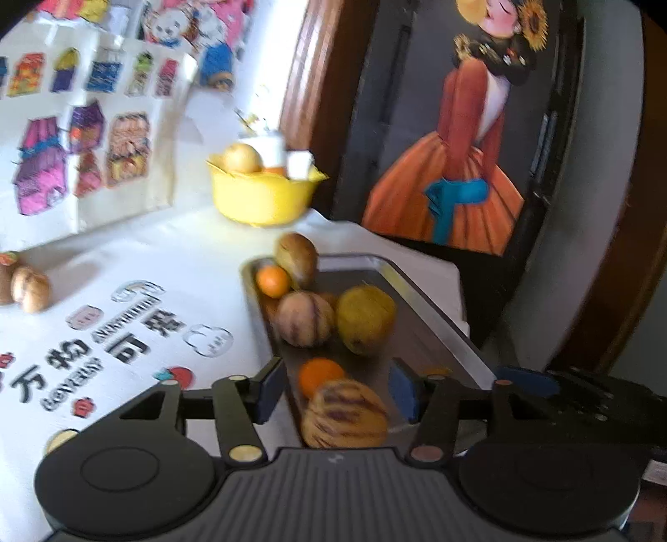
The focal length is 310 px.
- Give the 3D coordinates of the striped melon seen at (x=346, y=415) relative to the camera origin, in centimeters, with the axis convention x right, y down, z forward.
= 0.5, 6.7, 15.5
